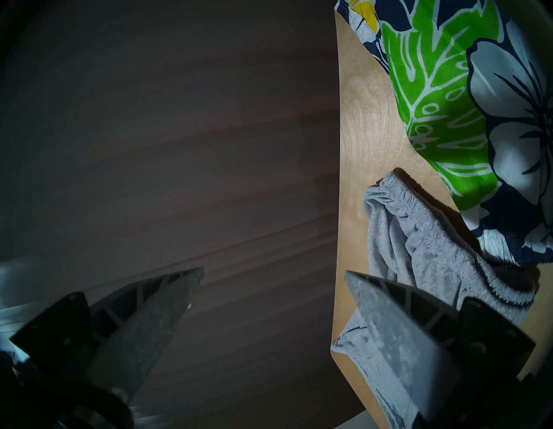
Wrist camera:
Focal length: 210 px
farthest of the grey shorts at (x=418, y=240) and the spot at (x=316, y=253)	the spot at (x=316, y=253)
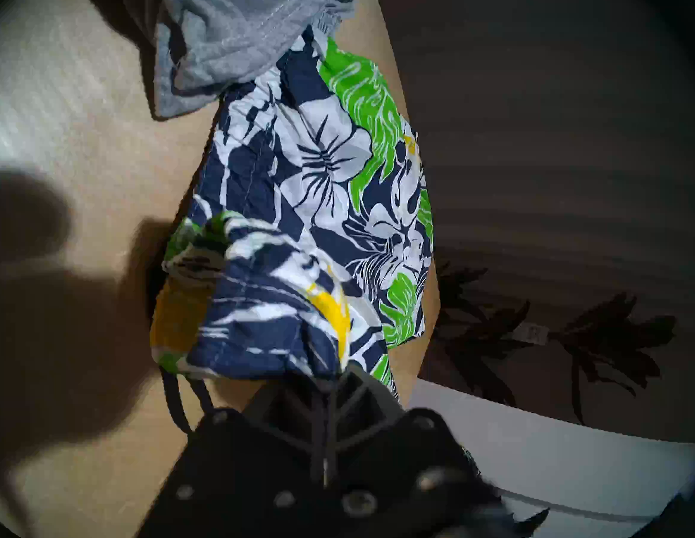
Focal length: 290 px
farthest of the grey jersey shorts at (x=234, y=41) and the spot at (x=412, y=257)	the spot at (x=412, y=257)
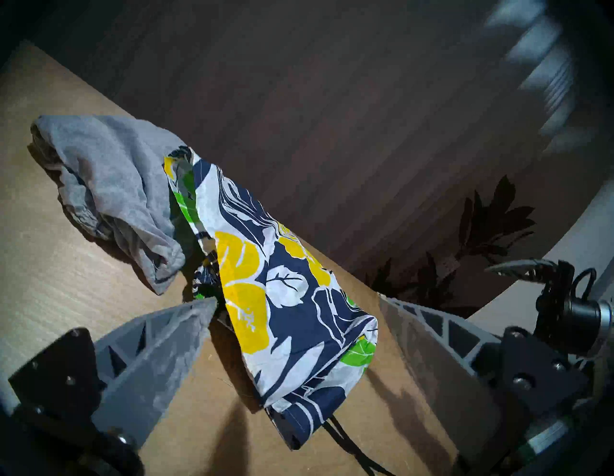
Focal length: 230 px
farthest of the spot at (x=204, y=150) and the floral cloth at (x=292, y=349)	the spot at (x=204, y=150)
